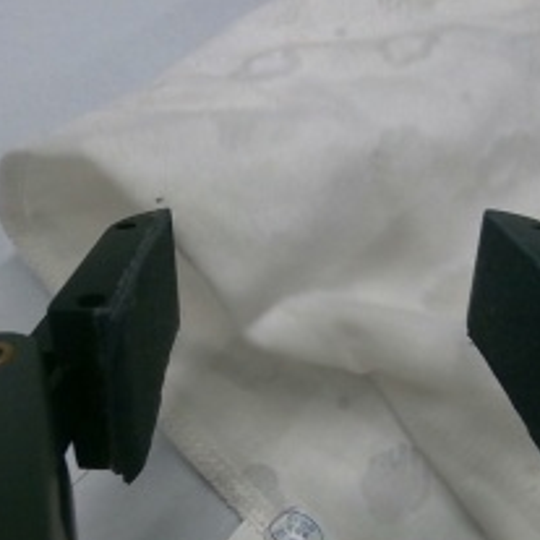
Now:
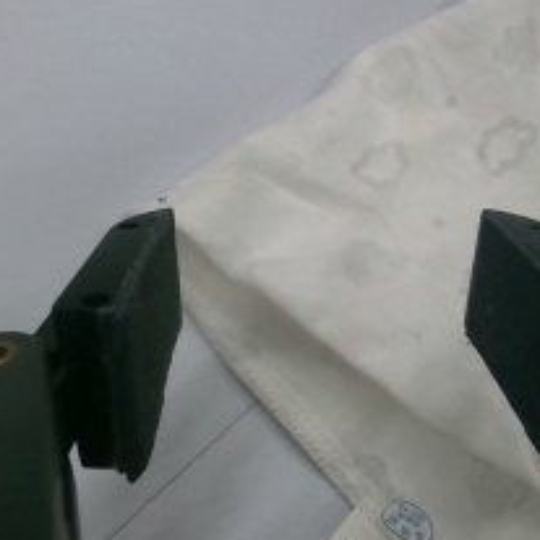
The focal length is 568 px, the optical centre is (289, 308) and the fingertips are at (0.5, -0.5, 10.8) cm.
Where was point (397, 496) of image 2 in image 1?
[287, 507]
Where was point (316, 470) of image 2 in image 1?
[205, 484]
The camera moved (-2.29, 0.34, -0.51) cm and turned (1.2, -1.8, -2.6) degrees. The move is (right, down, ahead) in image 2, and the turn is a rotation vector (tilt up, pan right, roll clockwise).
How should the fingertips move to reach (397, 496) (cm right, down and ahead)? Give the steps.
Match in image 1: (287, 507)
Lens distortion: small
Without the rotation = (287, 507) rotated by (-1.2, 1.8, 2.6) degrees = (296, 521)
Disparity in x = 296 − 397 = -101 px
Pixels from centre = 296 − 289 = 7 px
Depth = (focal length × move right − pixels from centre × move ahead) / disparity = (568 × (-2.29) − 7 × (-0.51)) / (-101) = (-1300.72 − (-3.57)) / (-101) = -1297.15 / (-101) = 12.8 cm
Right of the camera = (x − centre x) × depth / focal length = (397 − 289) × 12.8 / 568 = 2.4 cm
Down from the camera = (y − centre y) × depth / focal length = (496 − 308) × 12.8 / 568 = 4.2 cm
Offset = (right, down, depth) − fingertips = (2.4, 4.2, 12.8) − (0.5, -0.5, 10.8) = (1.9, 4.7, 2.0) cm
Is that point where the fingertips would close? no
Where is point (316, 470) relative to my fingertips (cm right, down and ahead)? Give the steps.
Match in image 1: (205, 484)
Lens distortion: small
Without the rotation = (205, 484) rotated by (-1.2, 1.8, 2.6) degrees = (214, 493)
Disparity in x = 214 − 316 = -102 px
Pixels from centre = 214 − 289 = -75 px
Depth = (focal length × move right − pixels from centre × move ahead) / disparity = (568 × (-2.29) − (-75) × (-0.51)) / (-102) = (-1300.72 − 38.25) / (-102) = -1338.97 / (-102) = 13.1 cm
Right of the camera = (x − centre x) × depth / focal length = (316 − 289) × 13.1 / 568 = 0.6 cm
Down from the camera = (y − centre y) × depth / focal length = (470 − 308) × 13.1 / 568 = 3.7 cm
Offset = (right, down, depth) − fingertips = (0.6, 3.7, 13.1) − (0.5, -0.5, 10.8) = (0.1, 4.2, 2.3) cm
Is that point where the fingertips would close? no
